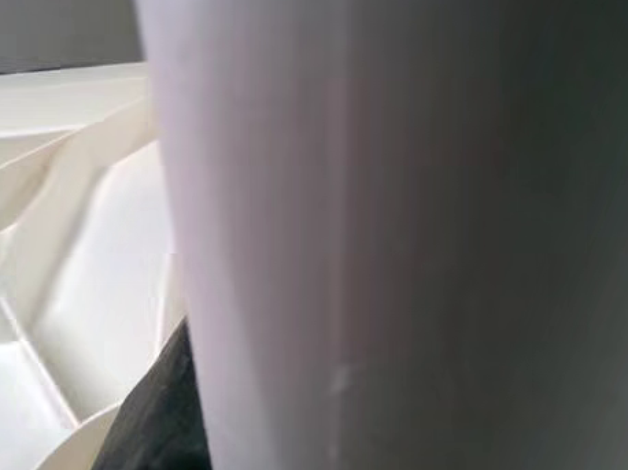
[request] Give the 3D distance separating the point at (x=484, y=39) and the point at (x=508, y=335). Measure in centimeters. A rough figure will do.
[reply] about 3 cm
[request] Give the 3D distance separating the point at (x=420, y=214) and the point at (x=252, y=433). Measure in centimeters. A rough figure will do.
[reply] about 3 cm
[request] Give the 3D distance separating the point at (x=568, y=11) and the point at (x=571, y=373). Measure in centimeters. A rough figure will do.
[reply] about 3 cm
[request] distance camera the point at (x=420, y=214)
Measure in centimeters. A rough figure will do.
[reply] about 5 cm
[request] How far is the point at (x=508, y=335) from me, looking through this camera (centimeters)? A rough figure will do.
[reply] about 5 cm
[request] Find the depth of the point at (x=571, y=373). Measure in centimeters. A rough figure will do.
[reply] about 5 cm
